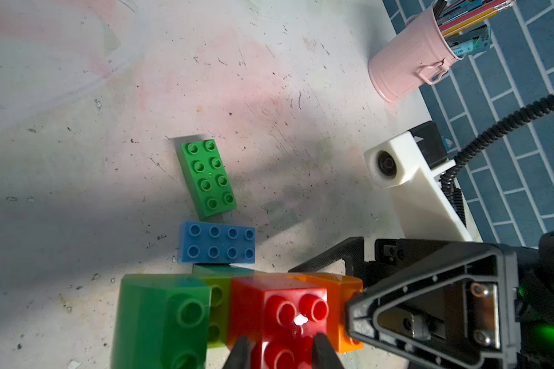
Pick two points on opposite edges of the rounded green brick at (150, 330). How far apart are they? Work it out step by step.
Real size ~ 3.4 cm
Edge pixels: (115, 326), (207, 337)
Apparent size = sqrt((207 - 115)**2 + (337 - 326)**2) = 93 px
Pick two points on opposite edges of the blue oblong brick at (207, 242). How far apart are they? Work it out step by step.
Real size ~ 6.3 cm
Edge pixels: (179, 242), (255, 243)
Apparent size = sqrt((255 - 179)**2 + (243 - 242)**2) = 76 px
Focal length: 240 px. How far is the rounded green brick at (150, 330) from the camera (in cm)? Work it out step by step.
Distance from the camera = focal length * real size / apparent size = 240 * 3.4 / 93 = 8.8 cm
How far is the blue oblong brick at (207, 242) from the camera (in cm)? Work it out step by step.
Distance from the camera = focal length * real size / apparent size = 240 * 6.3 / 76 = 19.9 cm
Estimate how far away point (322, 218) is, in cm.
30.5
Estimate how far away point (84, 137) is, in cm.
19.2
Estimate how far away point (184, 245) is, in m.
0.194
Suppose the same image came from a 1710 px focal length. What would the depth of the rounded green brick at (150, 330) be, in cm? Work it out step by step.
Distance from the camera = focal length * real size / apparent size = 1710 * 3.4 / 93 = 62.5 cm
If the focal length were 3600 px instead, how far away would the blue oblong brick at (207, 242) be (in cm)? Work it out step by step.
Distance from the camera = focal length * real size / apparent size = 3600 * 6.3 / 76 = 298.4 cm
